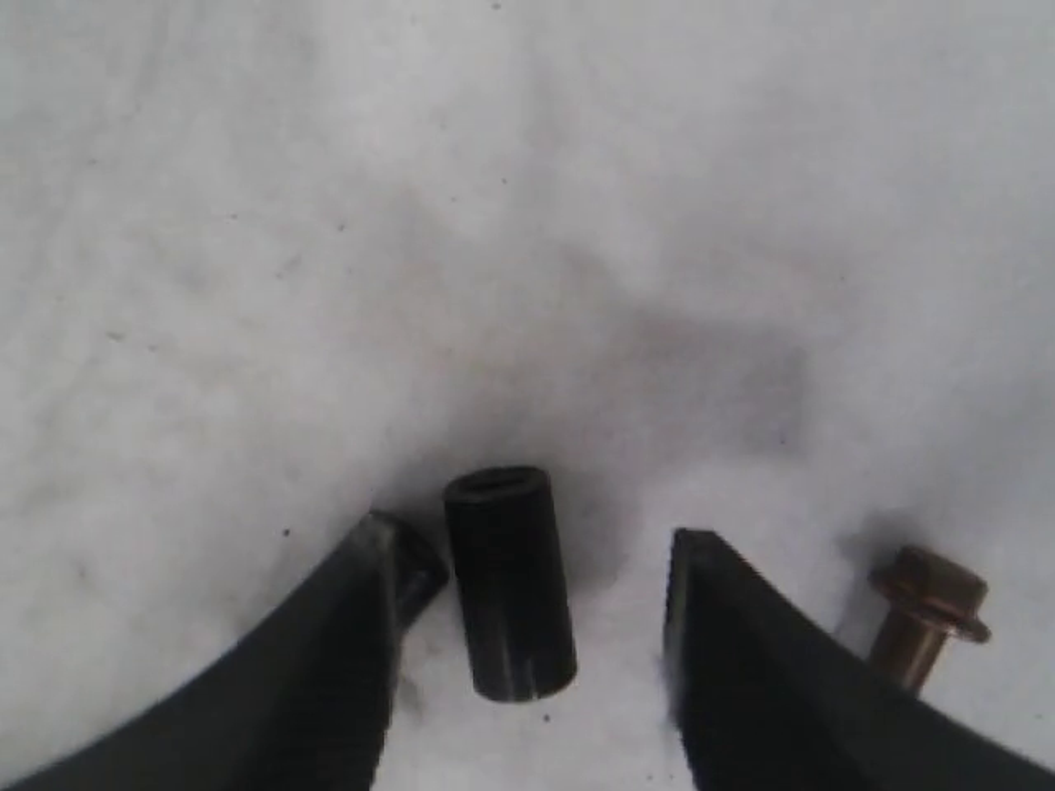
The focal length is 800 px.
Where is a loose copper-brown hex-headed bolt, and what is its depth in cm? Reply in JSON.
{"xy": [923, 615], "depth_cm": 14.4}
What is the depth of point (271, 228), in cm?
13.6
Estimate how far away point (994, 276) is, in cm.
15.2
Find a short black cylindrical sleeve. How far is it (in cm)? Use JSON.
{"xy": [508, 580], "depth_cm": 13.1}
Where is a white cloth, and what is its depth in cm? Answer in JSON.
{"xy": [497, 198], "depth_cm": 14.0}
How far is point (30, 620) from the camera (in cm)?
13.8
